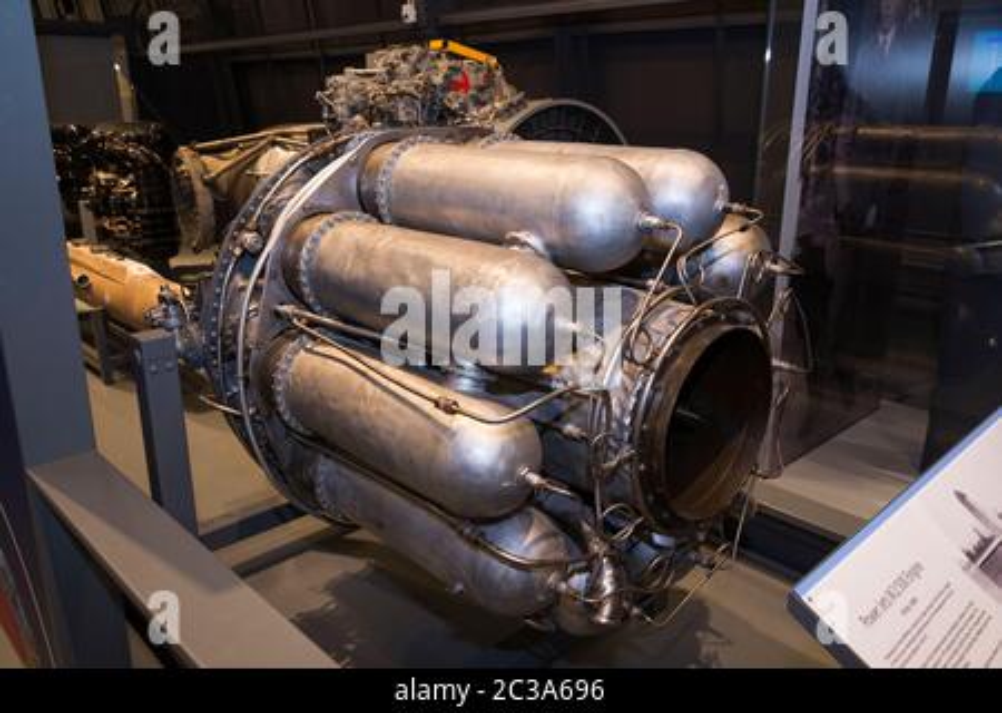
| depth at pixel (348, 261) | 1.845 meters |
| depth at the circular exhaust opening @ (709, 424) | 1.937 meters |
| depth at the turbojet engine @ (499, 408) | 1.674 meters |
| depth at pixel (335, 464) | 2.021 meters |
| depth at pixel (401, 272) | 1.744 meters |
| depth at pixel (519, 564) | 1.685 meters |
